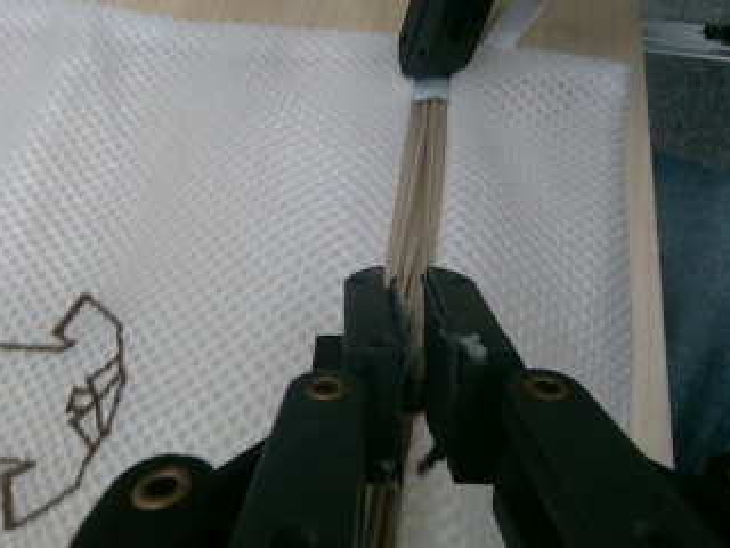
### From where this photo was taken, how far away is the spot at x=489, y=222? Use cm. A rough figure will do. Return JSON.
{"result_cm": 15}

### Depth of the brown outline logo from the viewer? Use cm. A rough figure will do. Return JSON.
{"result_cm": 14}

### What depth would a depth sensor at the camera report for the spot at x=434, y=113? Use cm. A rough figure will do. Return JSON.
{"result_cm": 17}

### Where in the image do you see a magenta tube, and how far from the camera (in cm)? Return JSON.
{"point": null, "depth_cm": null}

